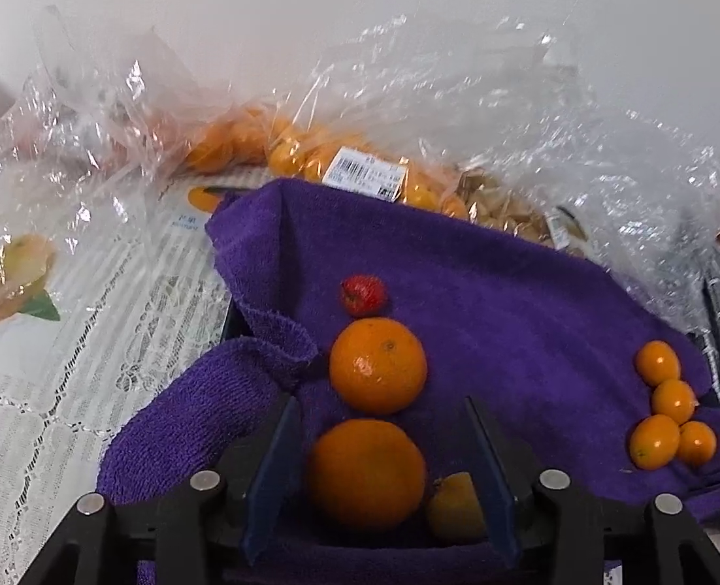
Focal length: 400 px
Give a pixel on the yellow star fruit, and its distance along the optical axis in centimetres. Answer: No yellow star fruit in this image
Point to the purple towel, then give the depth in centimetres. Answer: [483, 305], 25.5 centimeters
